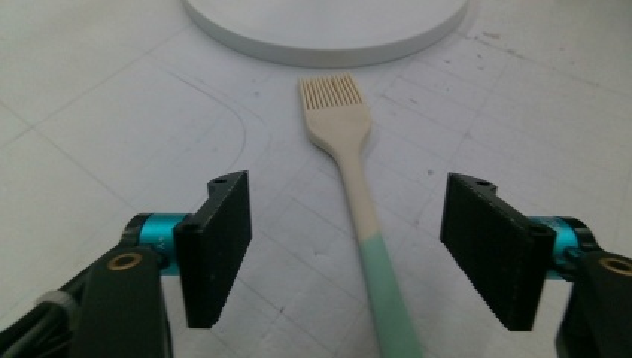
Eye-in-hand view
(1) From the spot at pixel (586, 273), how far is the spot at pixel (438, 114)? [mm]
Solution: 121mm
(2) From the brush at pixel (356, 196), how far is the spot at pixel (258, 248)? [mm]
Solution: 47mm
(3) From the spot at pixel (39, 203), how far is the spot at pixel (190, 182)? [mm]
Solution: 65mm
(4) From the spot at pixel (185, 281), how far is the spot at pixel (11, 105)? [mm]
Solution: 179mm
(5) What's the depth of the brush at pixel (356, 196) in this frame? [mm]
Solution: 141mm
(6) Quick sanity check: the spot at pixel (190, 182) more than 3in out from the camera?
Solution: yep
